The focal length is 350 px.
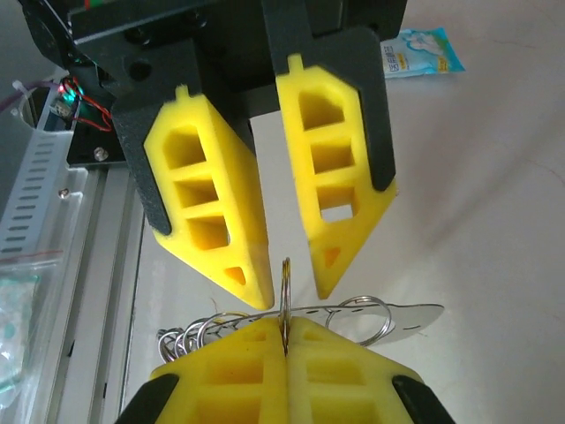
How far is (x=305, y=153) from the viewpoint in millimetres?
89

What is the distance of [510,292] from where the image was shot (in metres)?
0.288

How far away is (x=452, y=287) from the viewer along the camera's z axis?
28.9 cm

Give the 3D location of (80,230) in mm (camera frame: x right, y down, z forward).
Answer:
(-181, 16, 312)

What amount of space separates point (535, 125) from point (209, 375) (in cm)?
45.2

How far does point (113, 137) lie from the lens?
0.354 metres

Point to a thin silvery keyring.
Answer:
(285, 283)

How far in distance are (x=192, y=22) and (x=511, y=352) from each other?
30.9cm

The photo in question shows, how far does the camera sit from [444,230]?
0.316 m

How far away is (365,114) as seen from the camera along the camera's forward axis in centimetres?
8.6

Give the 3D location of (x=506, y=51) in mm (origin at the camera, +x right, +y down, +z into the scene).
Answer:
(294, -209, 448)

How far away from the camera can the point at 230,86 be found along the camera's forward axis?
0.400 ft

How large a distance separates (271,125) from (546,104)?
0.322 meters

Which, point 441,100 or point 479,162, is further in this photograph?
point 441,100

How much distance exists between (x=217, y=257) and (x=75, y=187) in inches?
11.85

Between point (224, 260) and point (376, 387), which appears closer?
point (376, 387)

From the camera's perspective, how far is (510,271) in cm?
29.7

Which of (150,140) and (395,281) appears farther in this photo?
(395,281)
